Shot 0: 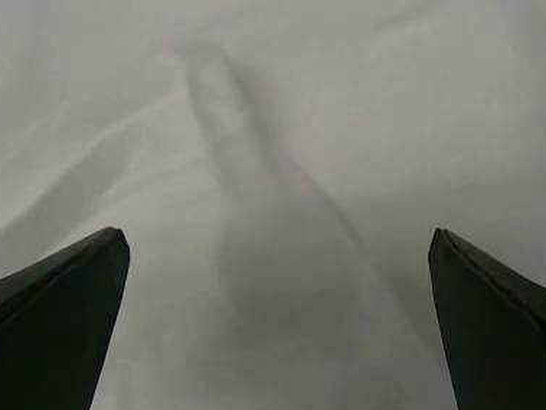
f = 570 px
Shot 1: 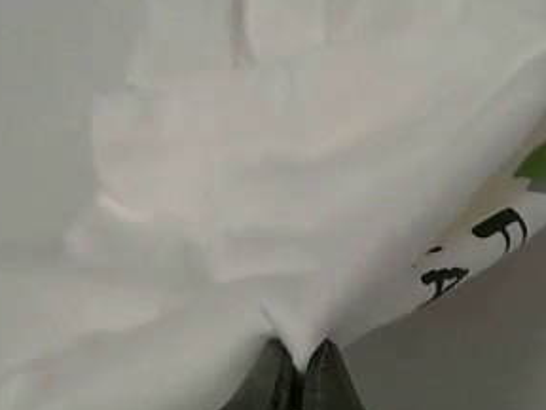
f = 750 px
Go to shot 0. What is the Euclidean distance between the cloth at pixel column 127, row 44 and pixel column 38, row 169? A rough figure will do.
0.06 m
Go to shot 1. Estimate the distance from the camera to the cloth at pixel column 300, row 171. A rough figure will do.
0.32 m
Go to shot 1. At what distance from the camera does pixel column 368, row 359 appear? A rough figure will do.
0.34 m
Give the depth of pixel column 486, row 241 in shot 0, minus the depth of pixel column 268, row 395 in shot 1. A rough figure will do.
0.10 m
